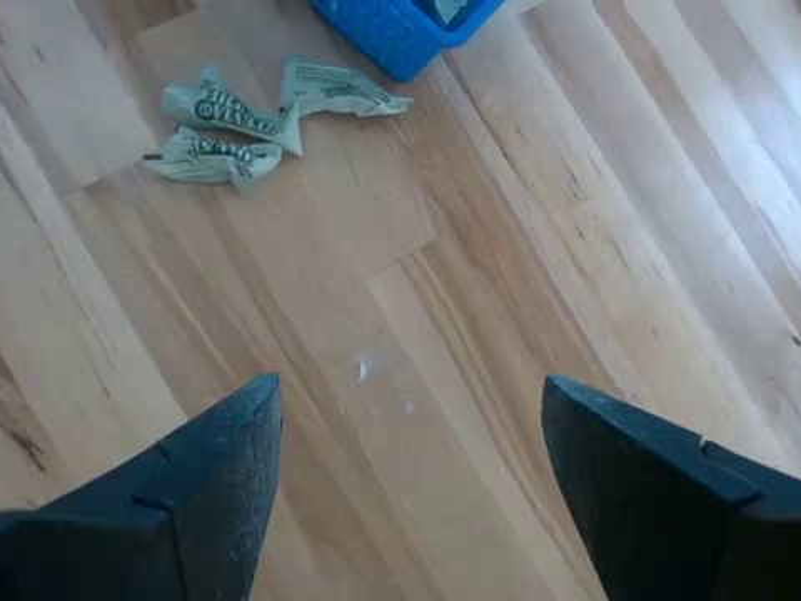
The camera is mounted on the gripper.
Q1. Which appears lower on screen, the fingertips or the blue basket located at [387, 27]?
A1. the fingertips

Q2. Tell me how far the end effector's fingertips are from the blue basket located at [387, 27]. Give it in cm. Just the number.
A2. 17.0

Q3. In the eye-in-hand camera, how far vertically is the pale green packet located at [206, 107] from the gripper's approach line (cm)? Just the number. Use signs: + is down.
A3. -5.3

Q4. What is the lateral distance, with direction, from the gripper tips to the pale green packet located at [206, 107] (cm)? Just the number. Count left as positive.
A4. 7.6

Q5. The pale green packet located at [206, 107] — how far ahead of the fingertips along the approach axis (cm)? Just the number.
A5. 13.2

